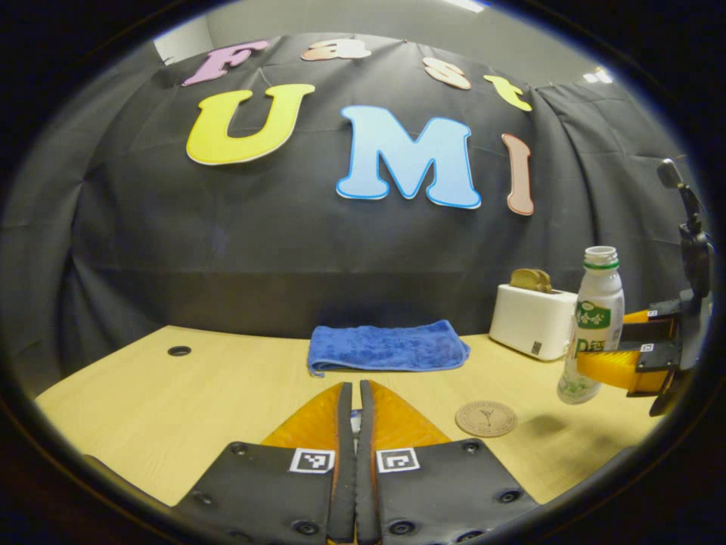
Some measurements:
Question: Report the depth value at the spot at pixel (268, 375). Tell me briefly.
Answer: The spot at pixel (268, 375) has a depth from the camera of 38.7 cm.

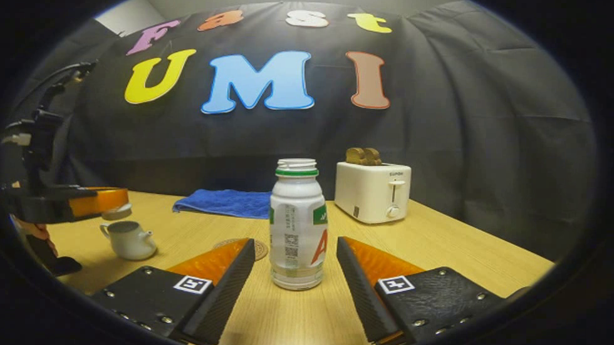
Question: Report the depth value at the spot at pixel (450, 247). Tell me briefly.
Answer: The spot at pixel (450, 247) has a depth from the camera of 29.4 cm.

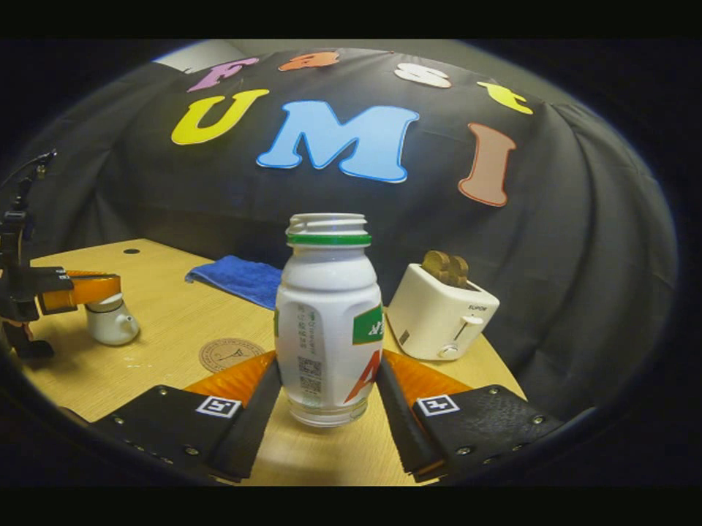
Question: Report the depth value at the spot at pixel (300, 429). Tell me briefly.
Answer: The spot at pixel (300, 429) has a depth from the camera of 16.0 cm.

